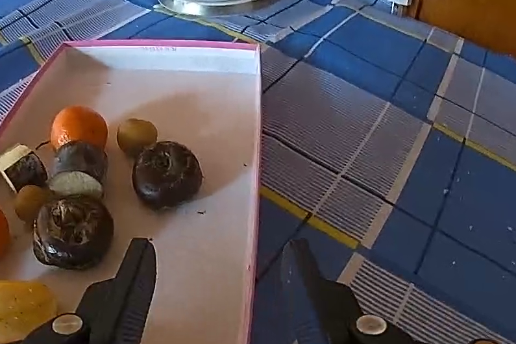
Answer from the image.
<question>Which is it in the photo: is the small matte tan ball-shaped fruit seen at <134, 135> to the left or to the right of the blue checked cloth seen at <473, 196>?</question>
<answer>left</answer>
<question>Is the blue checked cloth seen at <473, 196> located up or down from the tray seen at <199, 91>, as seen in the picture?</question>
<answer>down</answer>
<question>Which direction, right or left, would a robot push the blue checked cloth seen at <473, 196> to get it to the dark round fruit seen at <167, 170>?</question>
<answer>left</answer>
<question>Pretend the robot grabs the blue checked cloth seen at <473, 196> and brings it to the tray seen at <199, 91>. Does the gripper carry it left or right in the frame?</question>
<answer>left</answer>
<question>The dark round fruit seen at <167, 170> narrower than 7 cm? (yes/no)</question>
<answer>yes</answer>
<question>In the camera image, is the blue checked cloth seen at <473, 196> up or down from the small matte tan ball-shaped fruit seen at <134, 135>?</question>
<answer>down</answer>
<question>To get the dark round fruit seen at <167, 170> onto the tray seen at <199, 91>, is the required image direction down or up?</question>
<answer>up</answer>
